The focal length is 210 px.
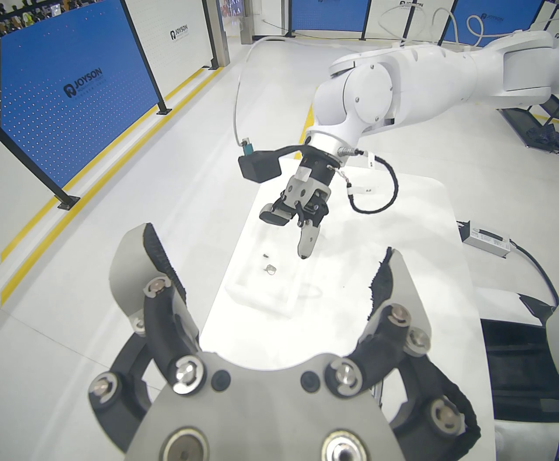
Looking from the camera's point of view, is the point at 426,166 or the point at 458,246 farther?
the point at 426,166

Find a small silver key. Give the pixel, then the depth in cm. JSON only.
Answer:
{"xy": [269, 268], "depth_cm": 52.4}

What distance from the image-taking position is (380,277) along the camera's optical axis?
10.6 cm

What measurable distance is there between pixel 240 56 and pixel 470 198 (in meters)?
4.053

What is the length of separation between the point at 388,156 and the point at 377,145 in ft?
0.543

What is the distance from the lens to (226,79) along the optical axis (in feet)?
9.645

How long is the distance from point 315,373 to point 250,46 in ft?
17.348

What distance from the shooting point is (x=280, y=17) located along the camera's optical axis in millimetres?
3740

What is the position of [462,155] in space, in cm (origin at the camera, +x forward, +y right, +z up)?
(172.9, 171.2, 69.2)

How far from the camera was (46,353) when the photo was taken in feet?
3.251

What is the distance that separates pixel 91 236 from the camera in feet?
4.685

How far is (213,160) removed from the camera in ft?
6.012

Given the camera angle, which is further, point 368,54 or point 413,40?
point 413,40

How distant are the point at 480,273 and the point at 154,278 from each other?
164.2cm

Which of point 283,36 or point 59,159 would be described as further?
point 283,36

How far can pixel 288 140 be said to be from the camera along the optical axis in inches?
77.16

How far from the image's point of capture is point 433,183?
0.668m

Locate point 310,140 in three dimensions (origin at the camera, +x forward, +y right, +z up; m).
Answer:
(0.308, 0.063, 0.140)
